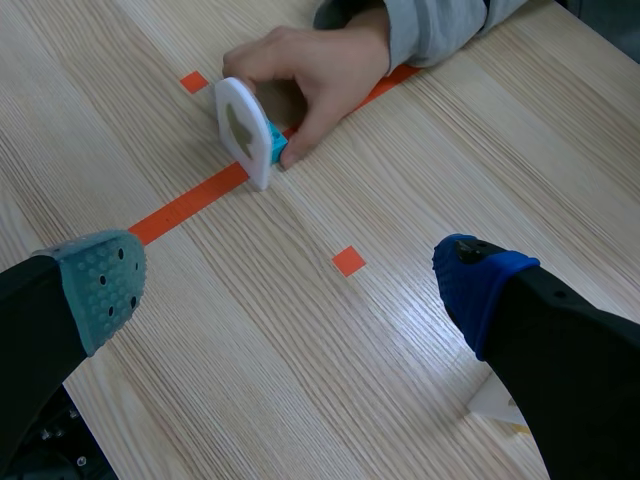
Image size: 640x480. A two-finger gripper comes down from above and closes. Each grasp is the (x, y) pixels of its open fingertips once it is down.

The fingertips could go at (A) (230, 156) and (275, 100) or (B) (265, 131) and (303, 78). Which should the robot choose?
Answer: A

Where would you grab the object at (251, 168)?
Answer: [[198, 87], [288, 161]]

